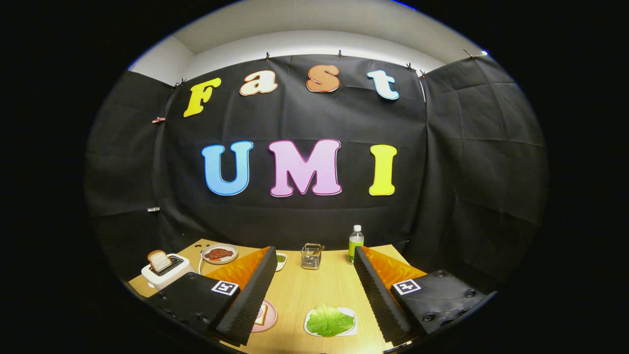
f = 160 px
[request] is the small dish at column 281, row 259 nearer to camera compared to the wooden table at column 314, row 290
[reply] No.
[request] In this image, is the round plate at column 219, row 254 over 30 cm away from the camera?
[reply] Yes.
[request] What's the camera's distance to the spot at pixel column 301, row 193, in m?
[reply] 0.81
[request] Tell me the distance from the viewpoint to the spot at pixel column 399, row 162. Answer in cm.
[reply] 83
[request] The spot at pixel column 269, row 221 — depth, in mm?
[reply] 815
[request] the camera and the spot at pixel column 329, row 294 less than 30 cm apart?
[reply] No.
